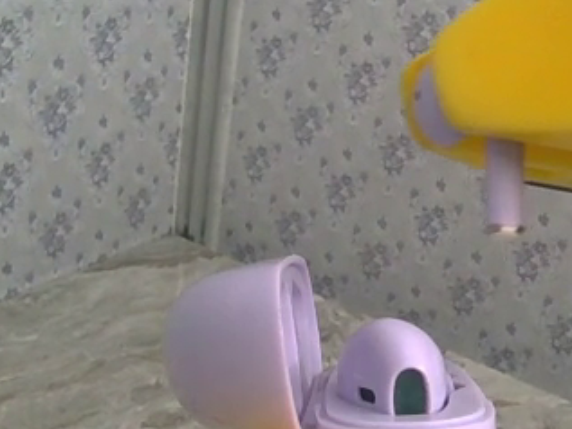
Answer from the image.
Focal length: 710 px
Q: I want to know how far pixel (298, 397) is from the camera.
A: around 0.077m
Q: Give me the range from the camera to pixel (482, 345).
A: around 0.763m
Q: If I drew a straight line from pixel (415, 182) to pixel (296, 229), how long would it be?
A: around 0.173m
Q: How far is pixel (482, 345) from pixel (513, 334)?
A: around 0.039m
